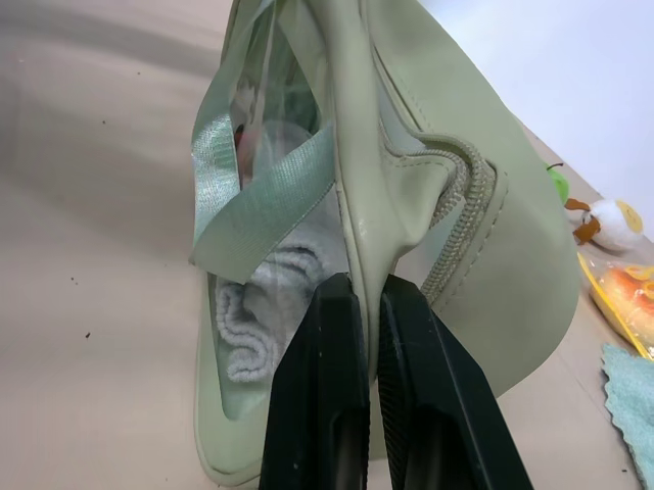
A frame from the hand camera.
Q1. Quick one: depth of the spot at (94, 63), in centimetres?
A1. 33.2 centimetres, roughly.

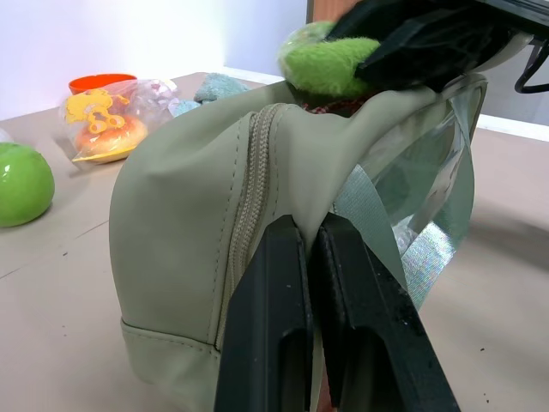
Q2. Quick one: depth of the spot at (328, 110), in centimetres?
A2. 13.4 centimetres, roughly.

